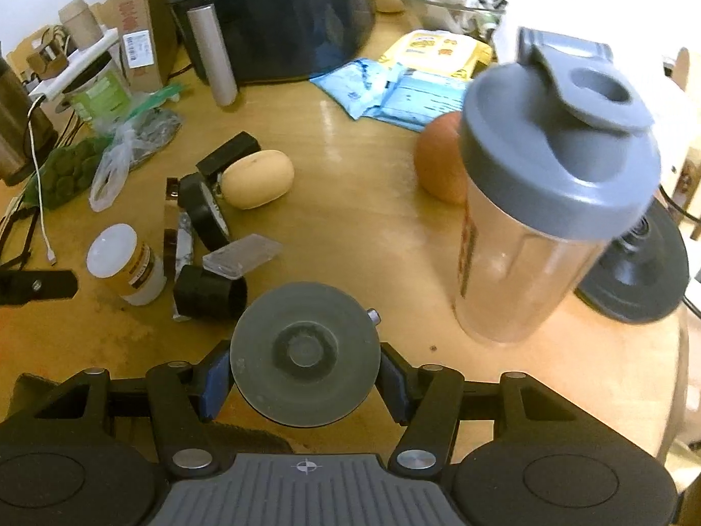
required jaw opening for the grey disc (cm):
4.6
the grey disc camera range (cm):
11.6
sensor-to-box near (147, 29) distance (cm):
45.7
